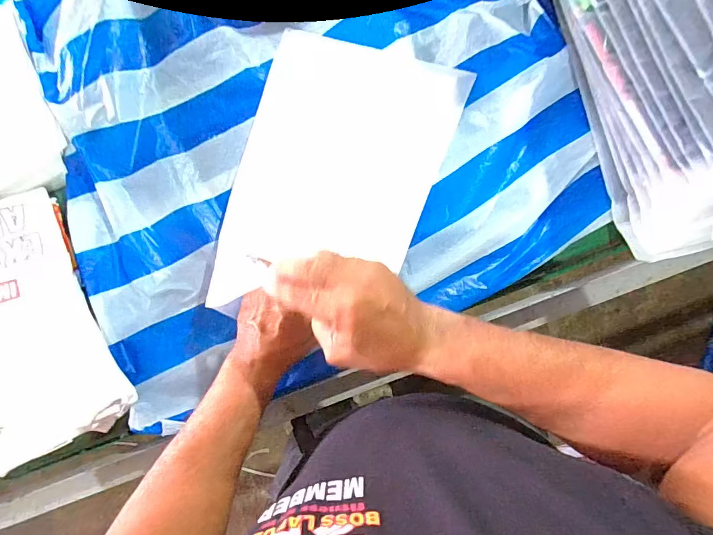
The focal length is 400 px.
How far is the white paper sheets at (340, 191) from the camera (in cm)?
46.9
